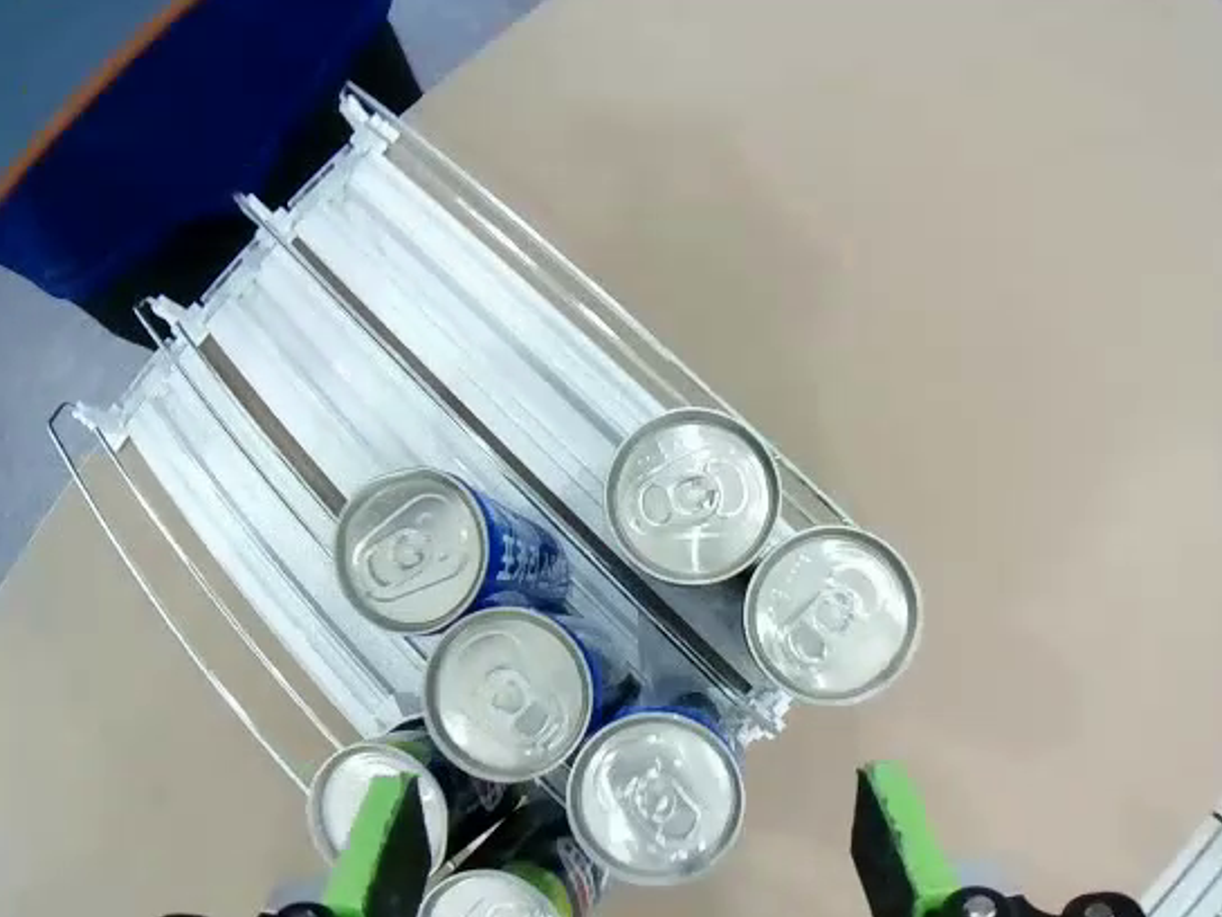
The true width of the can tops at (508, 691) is 5.2 centimeters.
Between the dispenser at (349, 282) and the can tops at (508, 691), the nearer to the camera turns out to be the can tops.
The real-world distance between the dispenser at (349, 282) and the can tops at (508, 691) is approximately 26.8 centimeters.
